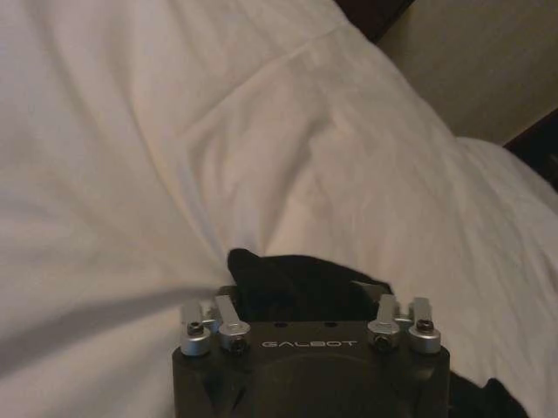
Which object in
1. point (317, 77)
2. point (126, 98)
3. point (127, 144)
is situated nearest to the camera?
point (127, 144)

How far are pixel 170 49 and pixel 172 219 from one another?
0.181 meters

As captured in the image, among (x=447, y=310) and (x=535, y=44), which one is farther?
(x=535, y=44)

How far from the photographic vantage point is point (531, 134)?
9.818 ft

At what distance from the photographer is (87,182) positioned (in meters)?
0.162

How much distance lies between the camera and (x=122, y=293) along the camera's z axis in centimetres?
14.4

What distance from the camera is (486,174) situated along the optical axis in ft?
3.789

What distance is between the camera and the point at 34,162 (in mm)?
150

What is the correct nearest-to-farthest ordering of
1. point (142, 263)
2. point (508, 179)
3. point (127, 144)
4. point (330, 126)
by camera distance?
point (142, 263), point (127, 144), point (330, 126), point (508, 179)

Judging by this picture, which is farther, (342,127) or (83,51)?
(342,127)

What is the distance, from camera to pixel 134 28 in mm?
280

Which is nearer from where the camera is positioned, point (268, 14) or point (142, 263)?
point (142, 263)

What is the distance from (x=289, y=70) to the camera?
426mm

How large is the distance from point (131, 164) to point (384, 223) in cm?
27.9

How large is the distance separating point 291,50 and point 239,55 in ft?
0.560

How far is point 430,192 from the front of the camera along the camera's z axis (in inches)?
21.13

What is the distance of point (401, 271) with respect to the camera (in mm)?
349

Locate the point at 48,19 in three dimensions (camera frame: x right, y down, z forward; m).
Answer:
(-0.149, -0.125, 0.219)

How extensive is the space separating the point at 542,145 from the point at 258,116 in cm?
343.6

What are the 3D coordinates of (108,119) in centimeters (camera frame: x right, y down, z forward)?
(-9.9, -5.4, 19.6)

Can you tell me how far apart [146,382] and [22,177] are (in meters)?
0.099

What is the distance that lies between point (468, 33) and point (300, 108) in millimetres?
3175

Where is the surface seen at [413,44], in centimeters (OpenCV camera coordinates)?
(114.4, -145.9, 293.2)
